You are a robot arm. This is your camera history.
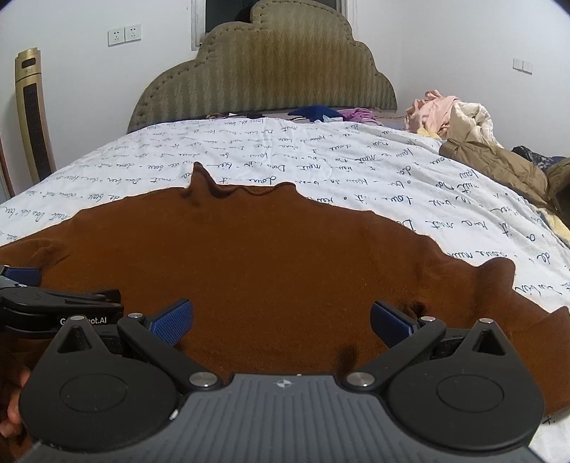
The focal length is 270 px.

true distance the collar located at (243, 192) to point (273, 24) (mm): 1439
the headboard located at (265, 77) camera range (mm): 1382
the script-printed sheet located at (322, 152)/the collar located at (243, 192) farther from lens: script-printed sheet
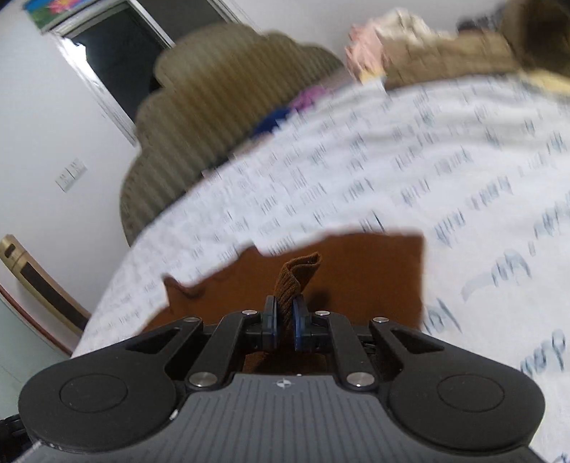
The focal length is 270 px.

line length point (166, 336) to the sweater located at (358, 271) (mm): 176
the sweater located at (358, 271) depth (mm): 221
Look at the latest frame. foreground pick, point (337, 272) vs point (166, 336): point (166, 336)
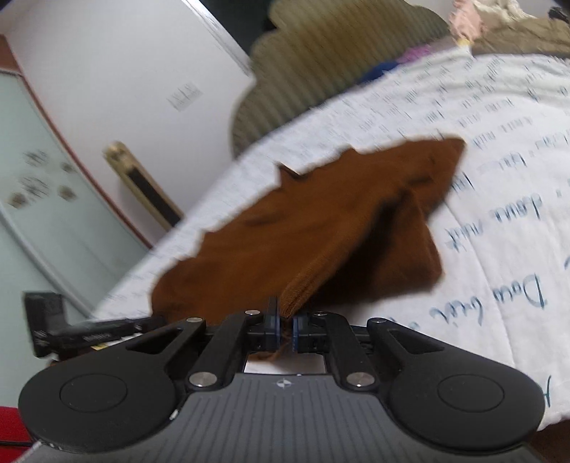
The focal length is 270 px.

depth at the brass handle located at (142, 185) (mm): 1227
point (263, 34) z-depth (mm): 1385
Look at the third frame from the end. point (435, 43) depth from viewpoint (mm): 1581
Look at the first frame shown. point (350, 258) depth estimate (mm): 256
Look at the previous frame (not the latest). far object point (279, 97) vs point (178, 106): point (279, 97)
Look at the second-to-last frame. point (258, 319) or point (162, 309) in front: point (258, 319)
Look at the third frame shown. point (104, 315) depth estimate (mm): 565
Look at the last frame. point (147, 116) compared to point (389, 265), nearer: point (389, 265)
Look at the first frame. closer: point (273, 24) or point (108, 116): point (108, 116)
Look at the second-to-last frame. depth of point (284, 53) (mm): 1676
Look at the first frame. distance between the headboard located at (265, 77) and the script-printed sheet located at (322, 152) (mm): 1103
